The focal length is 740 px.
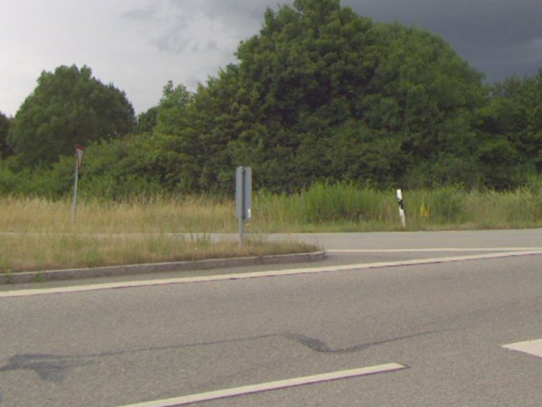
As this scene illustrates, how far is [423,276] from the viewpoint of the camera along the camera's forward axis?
9.17m

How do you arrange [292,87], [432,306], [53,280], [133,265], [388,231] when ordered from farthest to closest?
[292,87], [388,231], [133,265], [53,280], [432,306]

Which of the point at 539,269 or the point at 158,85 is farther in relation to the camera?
the point at 158,85

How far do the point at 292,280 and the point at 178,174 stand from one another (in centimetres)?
2271

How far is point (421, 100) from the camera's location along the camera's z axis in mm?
31986

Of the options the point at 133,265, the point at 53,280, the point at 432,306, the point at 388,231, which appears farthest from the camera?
the point at 388,231

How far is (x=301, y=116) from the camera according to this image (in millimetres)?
31646

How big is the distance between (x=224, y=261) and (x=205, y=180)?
21.7 metres

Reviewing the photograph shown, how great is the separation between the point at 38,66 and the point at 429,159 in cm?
2478

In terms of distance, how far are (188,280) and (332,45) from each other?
25348 millimetres

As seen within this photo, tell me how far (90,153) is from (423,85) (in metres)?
15.5

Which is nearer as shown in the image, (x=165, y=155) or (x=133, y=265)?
(x=133, y=265)

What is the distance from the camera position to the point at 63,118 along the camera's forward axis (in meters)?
40.5

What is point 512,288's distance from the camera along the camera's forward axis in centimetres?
854

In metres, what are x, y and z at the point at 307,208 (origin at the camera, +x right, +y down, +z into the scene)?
(0.97, 0.12, 20.42)

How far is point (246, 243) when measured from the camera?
10.6 metres

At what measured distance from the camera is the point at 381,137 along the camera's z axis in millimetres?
29515

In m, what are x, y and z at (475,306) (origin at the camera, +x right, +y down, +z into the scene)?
(2.00, 0.97, 7.45)

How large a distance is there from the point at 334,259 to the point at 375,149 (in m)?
19.4

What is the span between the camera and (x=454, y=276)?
30.4ft

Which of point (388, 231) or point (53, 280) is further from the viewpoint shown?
point (388, 231)

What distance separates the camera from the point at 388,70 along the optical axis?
31.7 meters

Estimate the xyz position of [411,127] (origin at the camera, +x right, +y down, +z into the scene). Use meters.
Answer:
(5.64, -2.98, 30.14)
